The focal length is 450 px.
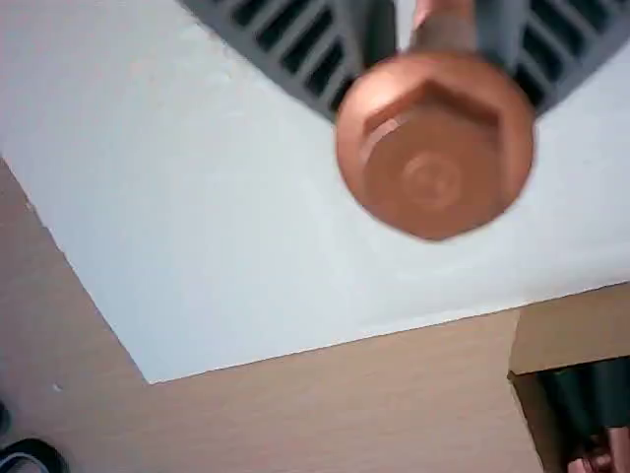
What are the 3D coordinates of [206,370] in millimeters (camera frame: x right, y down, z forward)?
(-61, 87, 281)

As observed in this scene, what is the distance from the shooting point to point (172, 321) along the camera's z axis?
11.23 inches

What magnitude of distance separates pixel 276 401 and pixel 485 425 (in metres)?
0.140

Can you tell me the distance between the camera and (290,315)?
0.288m

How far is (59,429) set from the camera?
0.821ft

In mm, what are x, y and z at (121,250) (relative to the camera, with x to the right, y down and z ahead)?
(-117, 13, 288)

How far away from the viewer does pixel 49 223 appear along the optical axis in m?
0.292

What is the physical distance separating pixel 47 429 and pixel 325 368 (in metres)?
0.164

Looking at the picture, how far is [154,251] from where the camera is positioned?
0.286m

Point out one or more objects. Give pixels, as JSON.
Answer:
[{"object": "copper-coloured hex-head bolt", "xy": [433, 148]}]

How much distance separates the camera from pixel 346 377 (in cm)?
29.6

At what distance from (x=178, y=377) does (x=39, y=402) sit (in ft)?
0.249

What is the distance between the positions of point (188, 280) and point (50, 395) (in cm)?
9.9

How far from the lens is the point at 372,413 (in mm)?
292

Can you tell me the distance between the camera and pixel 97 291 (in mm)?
283
